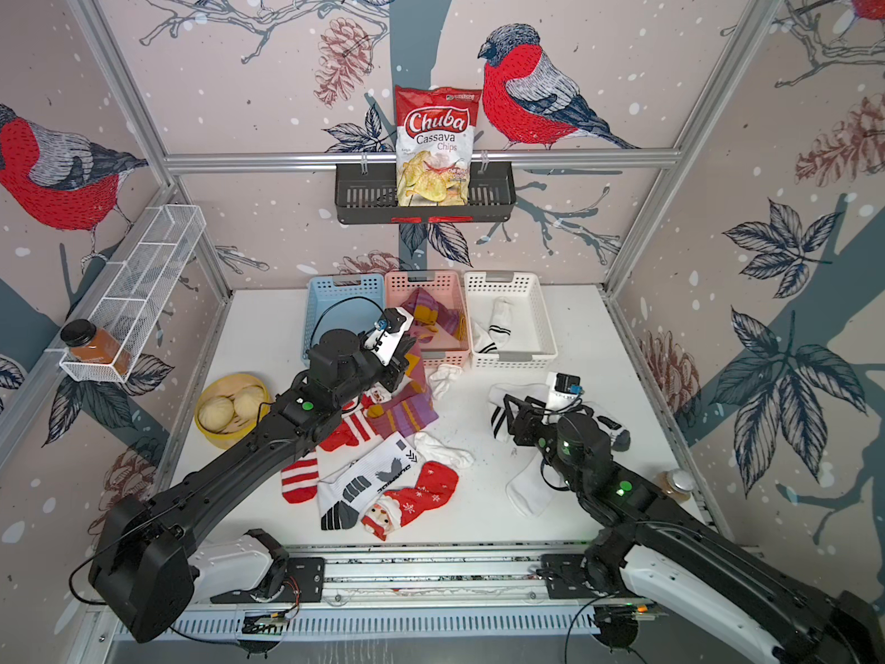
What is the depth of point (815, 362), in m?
0.668
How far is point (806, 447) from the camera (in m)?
0.687
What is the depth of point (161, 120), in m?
0.899
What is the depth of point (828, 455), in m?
0.654
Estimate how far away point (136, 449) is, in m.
0.867
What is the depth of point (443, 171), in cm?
87.0
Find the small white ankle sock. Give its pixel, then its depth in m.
(428, 448), 0.889 m
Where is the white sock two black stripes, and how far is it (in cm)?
(501, 327), 110.3 cm
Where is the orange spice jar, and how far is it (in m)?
(86, 343), 0.605 m
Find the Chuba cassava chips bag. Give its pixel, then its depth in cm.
(436, 126), 86.3 cm
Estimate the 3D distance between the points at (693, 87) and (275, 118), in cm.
89.9
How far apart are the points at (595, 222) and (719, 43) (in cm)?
44.0
